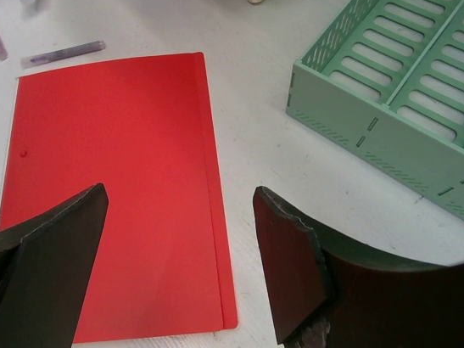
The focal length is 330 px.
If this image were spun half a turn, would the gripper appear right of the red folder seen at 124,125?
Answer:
no
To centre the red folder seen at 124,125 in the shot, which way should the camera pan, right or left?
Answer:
left
